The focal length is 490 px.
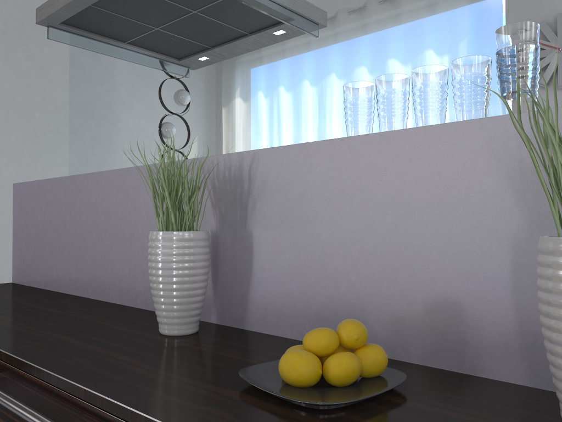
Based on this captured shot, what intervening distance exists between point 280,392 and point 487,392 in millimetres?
327

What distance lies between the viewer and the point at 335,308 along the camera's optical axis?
1.04 metres

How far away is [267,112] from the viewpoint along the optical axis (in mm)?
5152

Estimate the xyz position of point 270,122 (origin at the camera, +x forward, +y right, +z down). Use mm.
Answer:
(5142, -113, -931)

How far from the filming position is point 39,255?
6.58 feet

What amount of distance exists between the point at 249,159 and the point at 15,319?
0.80 meters

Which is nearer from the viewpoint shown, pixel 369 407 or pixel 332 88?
pixel 369 407

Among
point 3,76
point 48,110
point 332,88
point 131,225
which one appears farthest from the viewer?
point 332,88

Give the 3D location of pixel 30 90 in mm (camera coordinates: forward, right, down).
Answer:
(3420, -1761, -847)

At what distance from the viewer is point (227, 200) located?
49.8 inches

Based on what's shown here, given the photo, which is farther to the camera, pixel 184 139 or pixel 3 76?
pixel 184 139

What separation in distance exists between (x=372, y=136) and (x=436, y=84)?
0.15 metres

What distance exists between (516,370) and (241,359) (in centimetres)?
49

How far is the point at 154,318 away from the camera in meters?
1.36

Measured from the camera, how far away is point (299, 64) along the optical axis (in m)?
4.94

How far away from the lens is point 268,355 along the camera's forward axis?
97 cm

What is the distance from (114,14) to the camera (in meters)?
2.15

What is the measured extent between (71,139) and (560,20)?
4.07 m

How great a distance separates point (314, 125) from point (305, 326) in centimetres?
382

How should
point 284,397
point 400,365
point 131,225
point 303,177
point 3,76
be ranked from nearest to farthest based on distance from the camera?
point 284,397 < point 400,365 < point 303,177 < point 131,225 < point 3,76

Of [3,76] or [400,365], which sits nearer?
[400,365]

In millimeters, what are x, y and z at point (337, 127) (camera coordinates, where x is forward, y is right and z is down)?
(4584, 530, -783)

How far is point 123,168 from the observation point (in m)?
1.60
